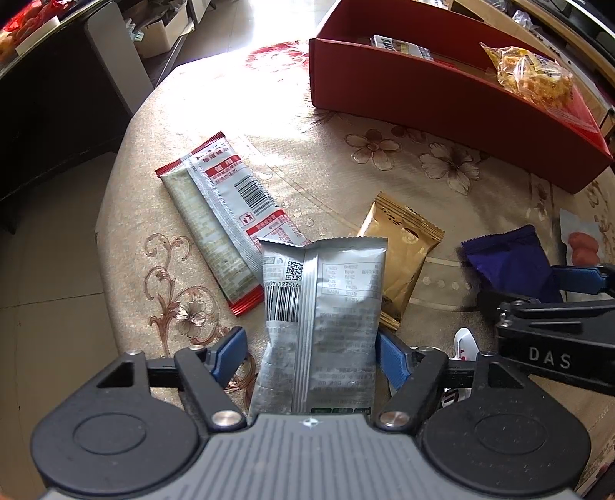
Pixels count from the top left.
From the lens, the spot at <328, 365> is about 13cm away.
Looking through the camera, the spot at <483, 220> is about 18cm away.
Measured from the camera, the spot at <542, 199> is 19cm away.
